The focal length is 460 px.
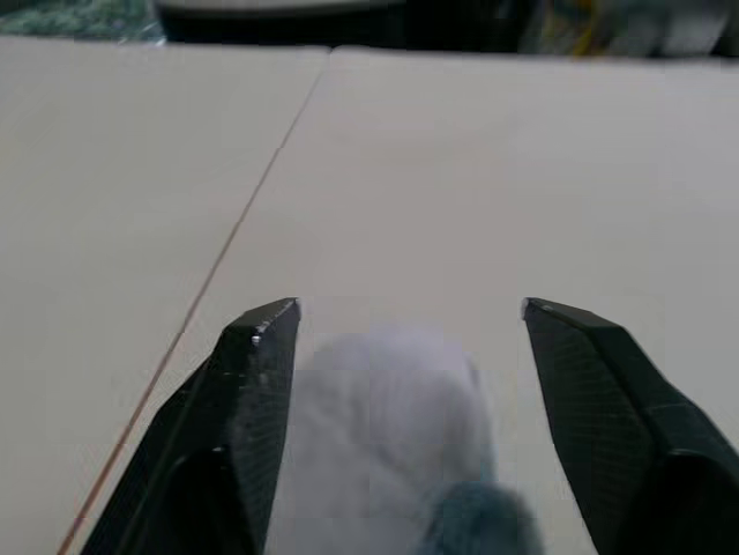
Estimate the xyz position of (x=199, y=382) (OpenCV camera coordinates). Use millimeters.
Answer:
(-24, 15, 66)

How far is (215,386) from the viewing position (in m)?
0.065

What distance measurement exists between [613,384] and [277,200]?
227 millimetres

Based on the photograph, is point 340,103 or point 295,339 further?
point 340,103

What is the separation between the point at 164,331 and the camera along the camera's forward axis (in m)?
0.203

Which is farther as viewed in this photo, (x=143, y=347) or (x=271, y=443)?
(x=143, y=347)

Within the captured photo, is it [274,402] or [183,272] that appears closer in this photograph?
[274,402]

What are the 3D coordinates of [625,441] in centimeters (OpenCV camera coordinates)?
(3.6, 2.3, 6.3)

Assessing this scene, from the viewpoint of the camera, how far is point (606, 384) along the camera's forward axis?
0.221 feet

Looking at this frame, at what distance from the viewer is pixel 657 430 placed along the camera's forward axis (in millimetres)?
58

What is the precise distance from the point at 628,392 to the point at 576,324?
18 mm

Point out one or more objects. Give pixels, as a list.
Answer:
- fuzzy charm (382, 429)

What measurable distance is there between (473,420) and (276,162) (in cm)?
21.9

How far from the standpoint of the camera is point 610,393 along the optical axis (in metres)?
0.066

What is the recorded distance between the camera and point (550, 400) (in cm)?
8.8

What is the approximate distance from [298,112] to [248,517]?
0.327m

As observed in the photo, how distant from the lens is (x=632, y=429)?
0.201ft

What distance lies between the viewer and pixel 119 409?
0.176m
